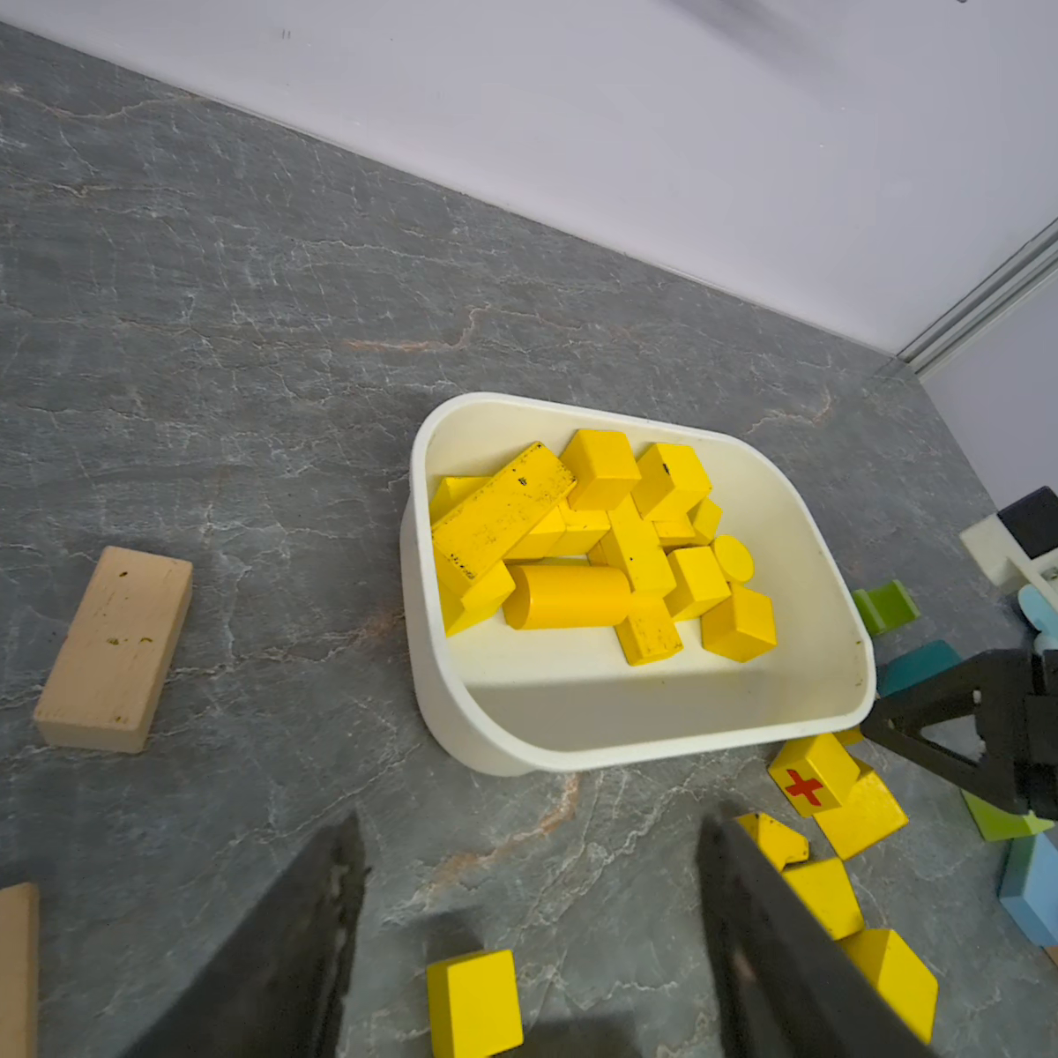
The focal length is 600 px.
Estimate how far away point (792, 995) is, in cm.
6.3
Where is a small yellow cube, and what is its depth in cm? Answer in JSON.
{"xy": [475, 1002], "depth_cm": 19.7}
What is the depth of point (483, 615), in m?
0.29
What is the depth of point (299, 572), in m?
0.27
